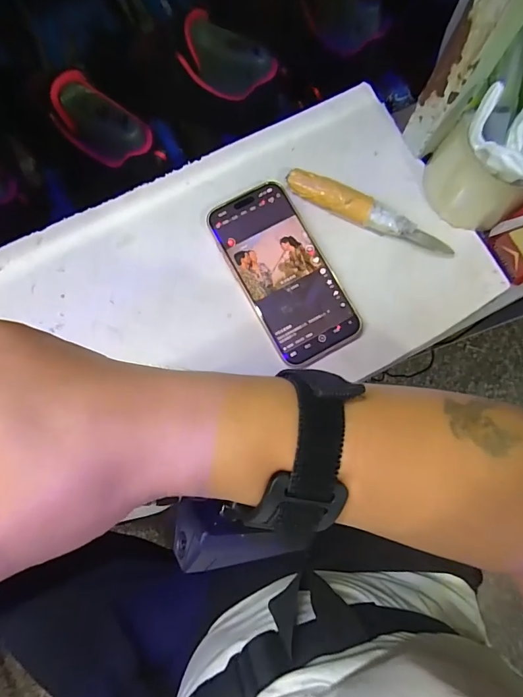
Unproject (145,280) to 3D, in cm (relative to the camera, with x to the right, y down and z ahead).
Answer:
(-10.8, -6.3, 37.8)

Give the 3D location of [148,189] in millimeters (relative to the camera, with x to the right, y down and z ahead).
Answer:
(-110, -155, 392)

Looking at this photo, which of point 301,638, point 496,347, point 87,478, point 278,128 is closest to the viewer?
point 87,478

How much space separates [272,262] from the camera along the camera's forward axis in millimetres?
364

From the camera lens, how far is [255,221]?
1.217ft

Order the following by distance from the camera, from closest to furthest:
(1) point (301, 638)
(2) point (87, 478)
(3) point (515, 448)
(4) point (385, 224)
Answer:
(2) point (87, 478)
(3) point (515, 448)
(1) point (301, 638)
(4) point (385, 224)

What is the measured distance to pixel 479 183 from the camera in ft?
1.152

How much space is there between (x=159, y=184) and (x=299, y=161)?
139mm

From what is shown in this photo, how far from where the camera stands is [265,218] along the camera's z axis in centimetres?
37.1

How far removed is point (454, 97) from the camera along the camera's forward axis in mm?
319

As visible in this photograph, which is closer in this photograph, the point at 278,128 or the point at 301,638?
the point at 301,638

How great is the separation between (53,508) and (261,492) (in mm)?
73

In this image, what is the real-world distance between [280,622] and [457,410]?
0.235 m

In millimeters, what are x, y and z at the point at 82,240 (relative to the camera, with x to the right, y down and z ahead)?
(-171, -103, 385)

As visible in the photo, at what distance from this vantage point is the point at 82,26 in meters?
0.477

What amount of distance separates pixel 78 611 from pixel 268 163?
560 mm

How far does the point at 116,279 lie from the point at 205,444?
0.913ft

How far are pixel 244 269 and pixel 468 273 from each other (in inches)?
8.23

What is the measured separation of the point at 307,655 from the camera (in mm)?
300

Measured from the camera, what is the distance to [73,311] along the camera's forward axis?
371 millimetres

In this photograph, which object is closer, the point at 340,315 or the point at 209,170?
the point at 340,315

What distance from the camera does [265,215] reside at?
0.371 meters

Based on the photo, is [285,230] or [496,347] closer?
[285,230]
